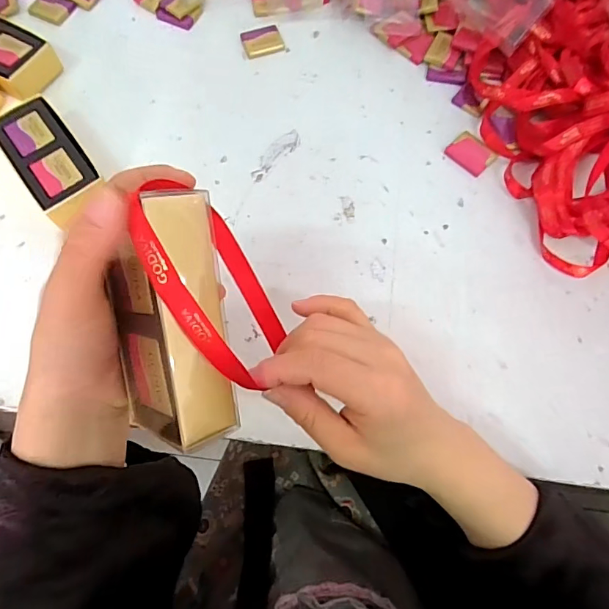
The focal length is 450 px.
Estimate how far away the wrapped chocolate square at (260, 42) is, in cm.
46.0
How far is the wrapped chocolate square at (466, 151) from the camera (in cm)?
41.2
